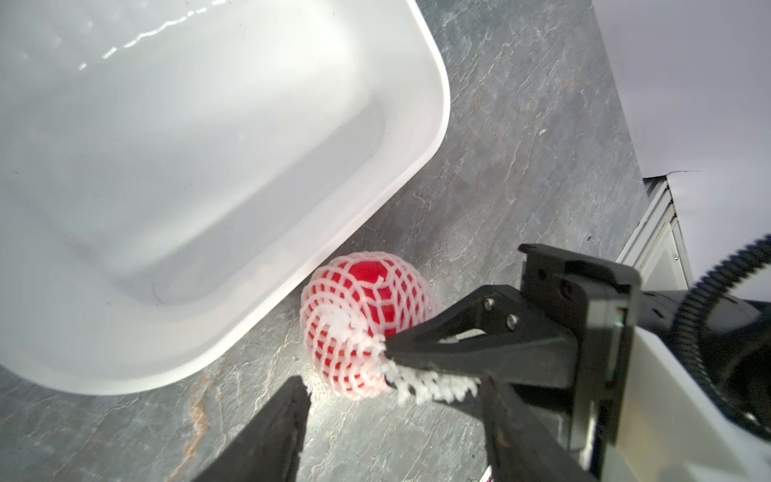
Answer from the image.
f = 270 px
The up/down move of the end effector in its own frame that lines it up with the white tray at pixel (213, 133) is 2.6 inches up.
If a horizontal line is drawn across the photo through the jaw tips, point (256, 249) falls above it.
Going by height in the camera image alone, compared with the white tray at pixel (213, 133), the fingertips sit lower.
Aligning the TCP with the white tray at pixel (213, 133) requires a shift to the left.
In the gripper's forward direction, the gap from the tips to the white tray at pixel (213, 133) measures 4.8 inches.
